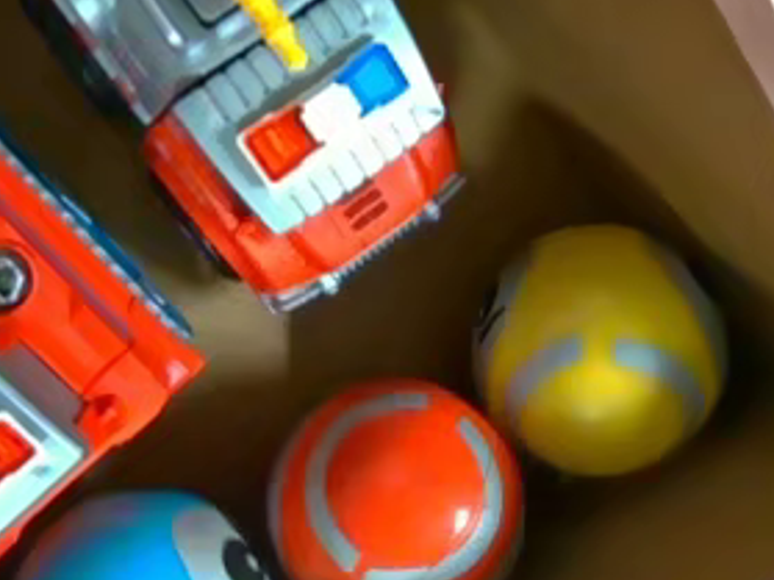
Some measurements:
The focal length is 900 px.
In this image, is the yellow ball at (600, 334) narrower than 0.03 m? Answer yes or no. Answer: No
